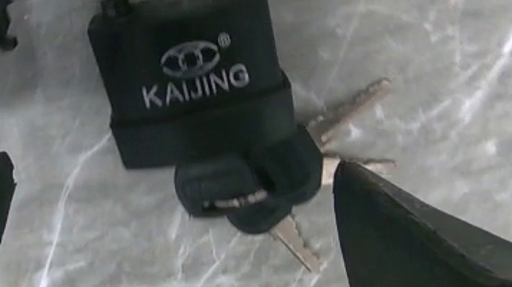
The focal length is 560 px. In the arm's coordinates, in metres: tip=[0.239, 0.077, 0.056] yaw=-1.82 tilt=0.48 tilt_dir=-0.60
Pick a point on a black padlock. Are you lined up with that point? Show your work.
Black padlock: pixel (198, 89)
Spot straight below the gripper: (162, 133)
Error right in the picture: about 0.011 m
Error up in the picture: about 0.014 m
Picture right, in the arm's axes = (cos(yaw), sin(yaw)) = (cos(-1.82), sin(-1.82)) = (-0.247, -0.969)
Picture up, in the arm's axes = (-sin(yaw), cos(yaw)) = (0.969, -0.247)
Move = error right * picture right + error up * picture up = 0.011 * (-0.247, -0.969) + 0.014 * (0.969, -0.247) = (0.011, -0.014) m
New position = tip + move = (0.239, 0.077) + (0.011, -0.014) = (0.250, 0.063) m
Distance to move = sqrt(0.011^2 + (-0.014)^2) = 0.018 m
Lined up (within 0.02 m)? 0.018 < 0.02, so yes
